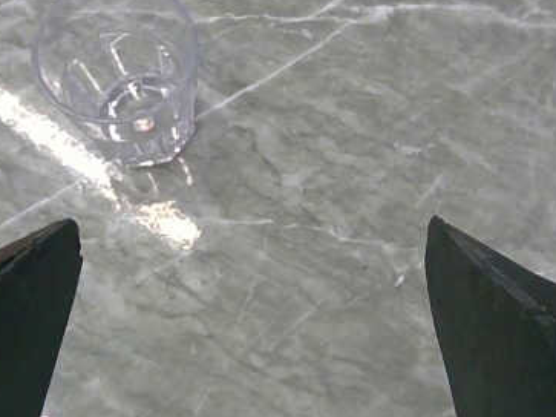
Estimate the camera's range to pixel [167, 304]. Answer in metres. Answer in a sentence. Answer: Pixel [167, 304] is at a depth of 0.353 m.
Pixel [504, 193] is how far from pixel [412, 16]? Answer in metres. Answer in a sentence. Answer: The estimated distance from pixel [504, 193] to pixel [412, 16] is 0.138 m.
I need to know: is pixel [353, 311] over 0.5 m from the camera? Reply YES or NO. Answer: NO
